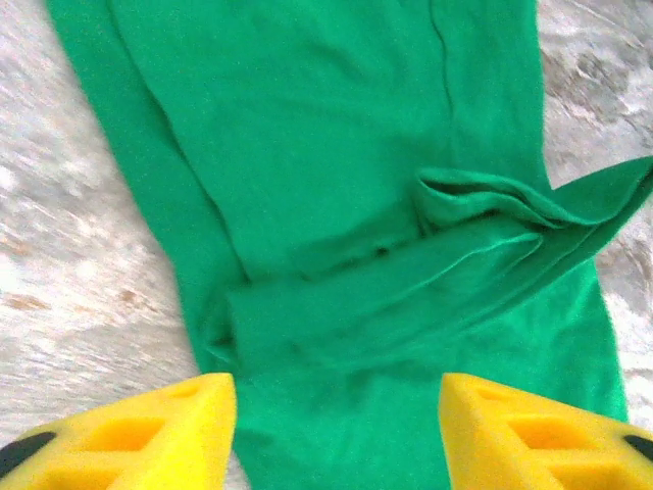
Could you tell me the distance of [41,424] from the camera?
0.143 m

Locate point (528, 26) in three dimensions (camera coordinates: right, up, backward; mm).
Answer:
(117, 131, -236)

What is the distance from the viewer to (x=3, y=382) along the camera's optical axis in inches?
5.47

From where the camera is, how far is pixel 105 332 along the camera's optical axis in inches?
5.95

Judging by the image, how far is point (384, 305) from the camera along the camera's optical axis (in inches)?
7.12

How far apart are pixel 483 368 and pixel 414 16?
0.605ft

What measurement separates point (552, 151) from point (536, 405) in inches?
8.53

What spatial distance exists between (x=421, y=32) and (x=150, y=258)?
0.173 metres

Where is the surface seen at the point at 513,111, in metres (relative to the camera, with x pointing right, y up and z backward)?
(0.105, 0.077, -0.229)

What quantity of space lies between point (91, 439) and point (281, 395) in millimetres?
110

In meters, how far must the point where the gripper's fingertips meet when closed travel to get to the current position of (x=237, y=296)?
0.082

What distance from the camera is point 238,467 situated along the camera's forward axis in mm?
167

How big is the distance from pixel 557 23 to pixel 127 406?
30.4 cm

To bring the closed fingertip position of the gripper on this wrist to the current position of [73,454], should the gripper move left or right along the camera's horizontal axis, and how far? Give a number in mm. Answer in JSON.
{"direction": "left", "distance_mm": 40}

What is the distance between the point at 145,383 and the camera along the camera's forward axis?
156 mm

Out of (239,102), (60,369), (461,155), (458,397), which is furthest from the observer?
(461,155)

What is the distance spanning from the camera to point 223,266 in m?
0.165

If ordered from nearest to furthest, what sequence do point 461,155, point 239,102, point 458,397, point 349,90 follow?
point 458,397 → point 239,102 → point 349,90 → point 461,155

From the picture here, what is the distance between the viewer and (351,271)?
0.181 m

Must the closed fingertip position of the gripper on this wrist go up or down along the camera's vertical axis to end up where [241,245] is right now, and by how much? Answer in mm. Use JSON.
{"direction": "up", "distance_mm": 35}

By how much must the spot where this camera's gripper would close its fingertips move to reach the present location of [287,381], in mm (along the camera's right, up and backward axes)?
(-20, -22, -76)

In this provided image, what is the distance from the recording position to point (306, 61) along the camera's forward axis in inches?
7.12

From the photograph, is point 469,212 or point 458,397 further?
point 469,212

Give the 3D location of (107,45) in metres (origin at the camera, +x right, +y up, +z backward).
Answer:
(-0.085, 0.076, -0.150)

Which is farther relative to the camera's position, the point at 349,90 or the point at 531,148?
the point at 531,148

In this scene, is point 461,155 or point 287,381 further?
point 461,155

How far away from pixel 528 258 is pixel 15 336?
8.71 inches
